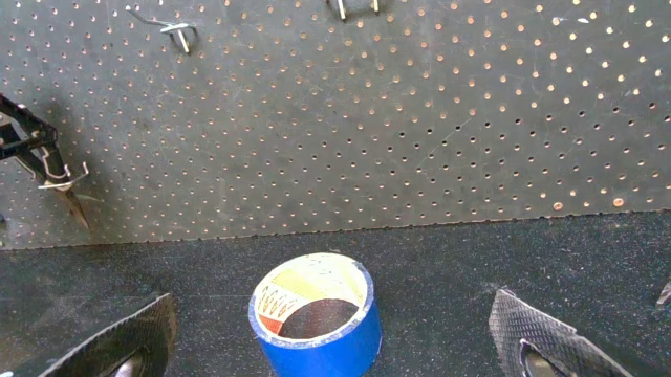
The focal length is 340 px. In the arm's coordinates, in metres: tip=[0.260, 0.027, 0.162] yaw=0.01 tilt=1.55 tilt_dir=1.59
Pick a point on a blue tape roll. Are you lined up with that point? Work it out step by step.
Blue tape roll: pixel (339, 354)
Going straight down, the gripper lands: below the picture
Gap right in the picture ≈ -0.019 m
Gap up in the picture ≈ 0.065 m
Picture right, in the arm's axes = (cos(yaw), sin(yaw)) = (cos(0.01), sin(0.01)) = (1.000, 0.010)
Picture up, in the arm's axes = (-sin(yaw), cos(yaw)) = (-0.010, 1.000)
Move = gap right × picture right + gap up × picture up = -0.019 × (1.000, 0.010) + 0.065 × (-0.010, 1.000) = (-0.020, 0.065) m
Goal = tip + move = (0.260, 0.027) + (-0.020, 0.065) = (0.240, 0.092) m
Length of the move = √((-0.020)² + 0.065²) = 0.068 m
Lined up (within 0.02 m)? 0.068 ≥ 0.02, so no
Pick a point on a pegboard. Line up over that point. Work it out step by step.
Pegboard: pixel (434, 111)
Going straight down, the gripper lands: below the picture
Gap right in the picture ≈ 0.083 m
Gap up in the picture ≈ 0.237 m
Picture right, in the arm's axes = (cos(yaw), sin(yaw)) = (cos(0.01), sin(0.01)) = (1.000, 0.010)
Picture up, in the arm's axes = (-sin(yaw), cos(yaw)) = (-0.010, 1.000)
Move = gap right × picture right + gap up × picture up = 0.083 × (1.000, 0.010) + 0.237 × (-0.010, 1.000) = (0.081, 0.238) m
Goal = tip + move = (0.260, 0.027) + (0.081, 0.238) = (0.341, 0.265) m
Length of the move = √(0.081² + 0.238²) = 0.251 m
Already lined up (within 0.02 m)? 0.251 ≥ 0.02, so no
